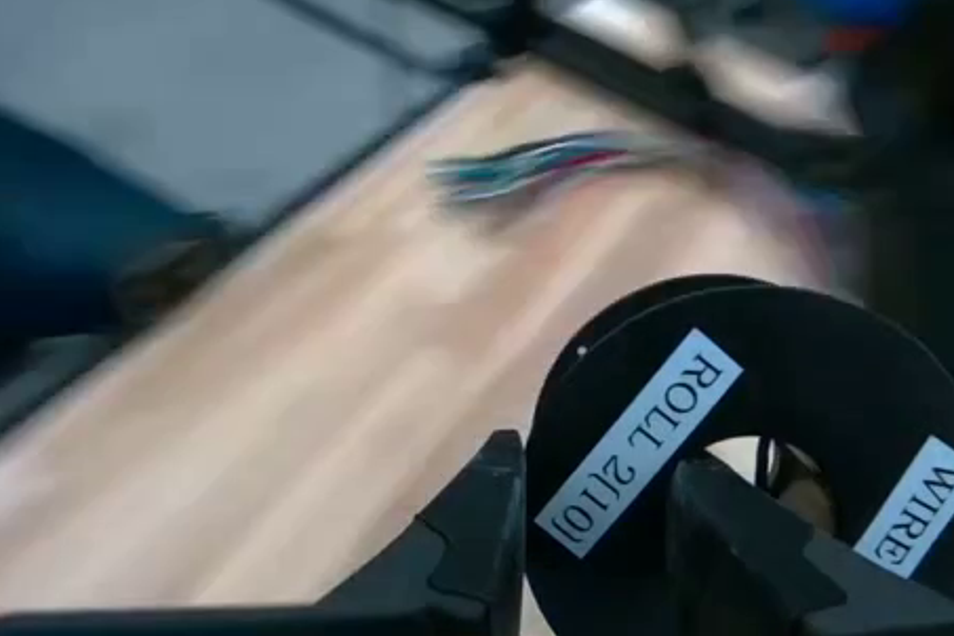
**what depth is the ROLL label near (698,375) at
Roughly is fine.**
About 11 cm.

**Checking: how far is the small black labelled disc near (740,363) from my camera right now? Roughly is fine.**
Maybe 11 cm.

